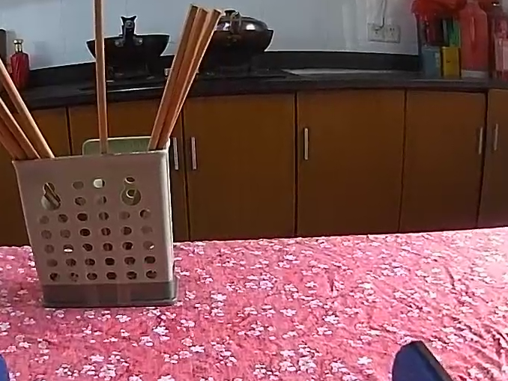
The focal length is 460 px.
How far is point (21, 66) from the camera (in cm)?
188.6
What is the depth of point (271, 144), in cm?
156.7
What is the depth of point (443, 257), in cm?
49.3
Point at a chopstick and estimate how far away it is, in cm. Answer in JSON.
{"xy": [29, 123], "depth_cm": 36.0}
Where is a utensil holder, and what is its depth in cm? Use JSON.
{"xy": [96, 215], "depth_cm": 39.6}
